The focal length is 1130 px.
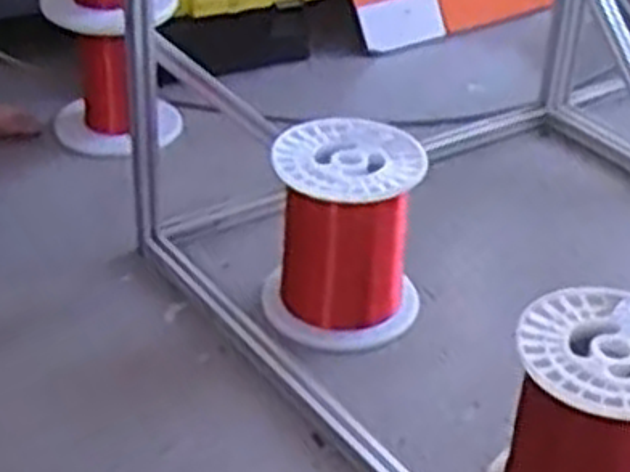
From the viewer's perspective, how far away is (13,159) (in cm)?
192.6

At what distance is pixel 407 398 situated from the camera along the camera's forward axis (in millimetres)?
1385

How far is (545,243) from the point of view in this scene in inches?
67.31

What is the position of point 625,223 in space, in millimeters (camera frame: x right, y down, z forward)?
(485, -19, 1753)

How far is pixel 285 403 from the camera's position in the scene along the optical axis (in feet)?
4.476

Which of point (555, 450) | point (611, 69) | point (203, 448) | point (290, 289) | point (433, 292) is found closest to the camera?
point (555, 450)

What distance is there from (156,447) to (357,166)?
0.421m

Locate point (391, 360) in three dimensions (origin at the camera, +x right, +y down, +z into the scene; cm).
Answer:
(9.8, 15.9, 144.4)

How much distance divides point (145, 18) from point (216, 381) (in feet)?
1.592

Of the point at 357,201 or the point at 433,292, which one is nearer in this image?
the point at 357,201

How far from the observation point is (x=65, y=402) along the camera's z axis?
52.48 inches

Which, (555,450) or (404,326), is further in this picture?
(404,326)

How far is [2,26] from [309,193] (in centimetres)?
86.7

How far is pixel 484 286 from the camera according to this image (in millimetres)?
1616

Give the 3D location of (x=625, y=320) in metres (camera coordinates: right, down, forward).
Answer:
(0.322, 0.087, 1.164)

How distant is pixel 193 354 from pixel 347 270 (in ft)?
0.727

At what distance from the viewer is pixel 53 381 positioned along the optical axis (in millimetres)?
1365

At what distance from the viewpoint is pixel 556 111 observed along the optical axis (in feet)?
6.504

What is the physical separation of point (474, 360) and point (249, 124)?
712 mm

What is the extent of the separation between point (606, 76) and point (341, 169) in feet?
2.792

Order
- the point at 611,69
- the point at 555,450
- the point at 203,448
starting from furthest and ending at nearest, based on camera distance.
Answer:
the point at 611,69 > the point at 203,448 > the point at 555,450

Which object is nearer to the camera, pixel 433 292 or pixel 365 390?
pixel 365 390

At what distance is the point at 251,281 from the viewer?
61.33 inches
